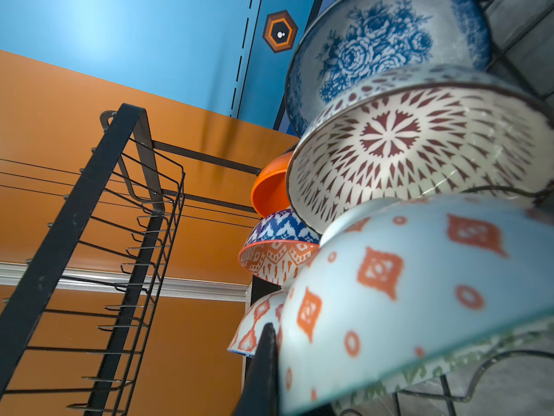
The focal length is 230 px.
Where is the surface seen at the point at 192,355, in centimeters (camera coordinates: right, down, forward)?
(-25.1, 41.3, 71.6)

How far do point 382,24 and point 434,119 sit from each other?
87 mm

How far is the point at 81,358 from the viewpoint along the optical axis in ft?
2.100

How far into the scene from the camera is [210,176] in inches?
19.37

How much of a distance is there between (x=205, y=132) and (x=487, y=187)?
402 millimetres

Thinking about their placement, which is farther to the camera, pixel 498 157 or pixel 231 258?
pixel 231 258

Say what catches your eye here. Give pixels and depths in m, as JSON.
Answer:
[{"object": "floral bowl", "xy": [373, 47], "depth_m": 0.163}, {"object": "dark-dotted bowl", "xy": [408, 144], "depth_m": 0.126}, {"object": "pale green patterned bowl", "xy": [427, 288], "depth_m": 0.048}]

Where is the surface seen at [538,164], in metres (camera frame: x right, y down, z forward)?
(0.104, -0.016, 0.089)

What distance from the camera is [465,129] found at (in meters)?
0.102

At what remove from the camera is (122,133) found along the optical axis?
0.674 feet

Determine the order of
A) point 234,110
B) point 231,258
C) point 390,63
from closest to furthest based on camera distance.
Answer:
point 390,63 → point 234,110 → point 231,258

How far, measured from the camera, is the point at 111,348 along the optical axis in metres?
0.293

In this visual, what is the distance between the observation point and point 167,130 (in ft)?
1.351

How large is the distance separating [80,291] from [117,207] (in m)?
0.373

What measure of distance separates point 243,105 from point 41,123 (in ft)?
1.109

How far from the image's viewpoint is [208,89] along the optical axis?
0.364 meters

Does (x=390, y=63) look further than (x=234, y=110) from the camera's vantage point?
No

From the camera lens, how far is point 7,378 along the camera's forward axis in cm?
12.2
